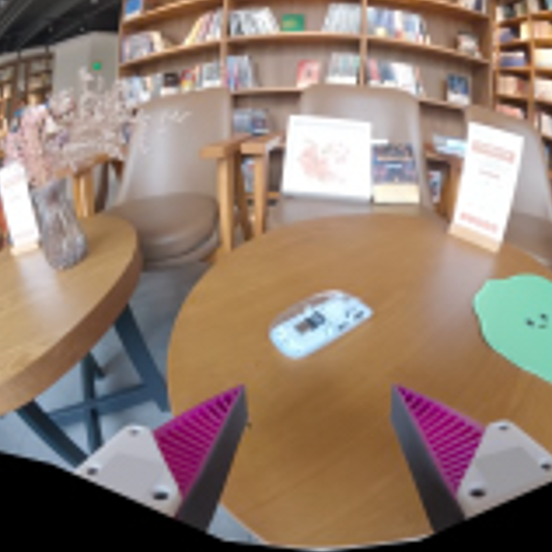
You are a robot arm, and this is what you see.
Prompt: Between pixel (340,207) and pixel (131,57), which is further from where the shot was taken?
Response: pixel (131,57)

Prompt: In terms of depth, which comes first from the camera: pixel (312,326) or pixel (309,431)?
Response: pixel (309,431)

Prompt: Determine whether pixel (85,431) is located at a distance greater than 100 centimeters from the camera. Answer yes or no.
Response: no

